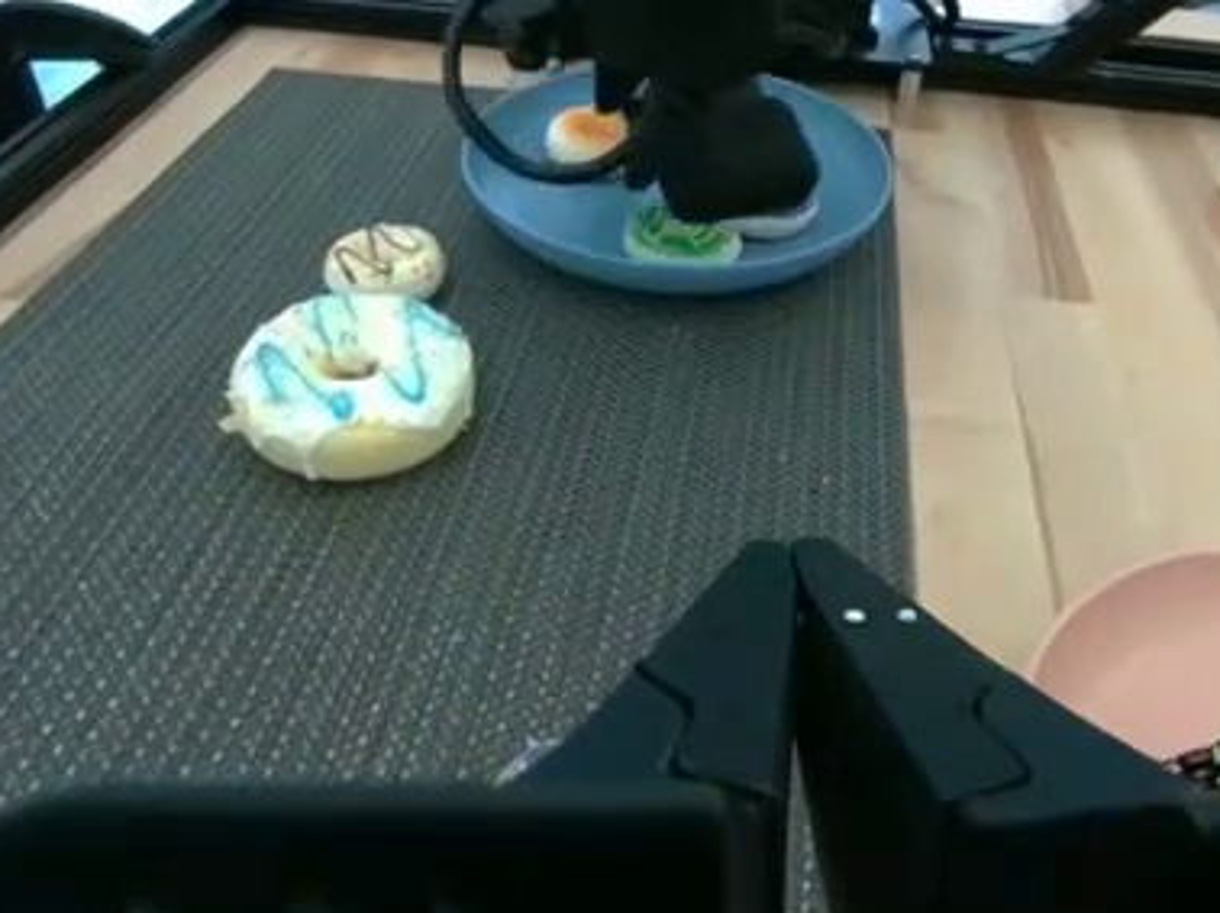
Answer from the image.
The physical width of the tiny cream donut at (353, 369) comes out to 8.1 cm.
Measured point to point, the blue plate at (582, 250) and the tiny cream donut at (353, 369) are 10.9 cm apart.
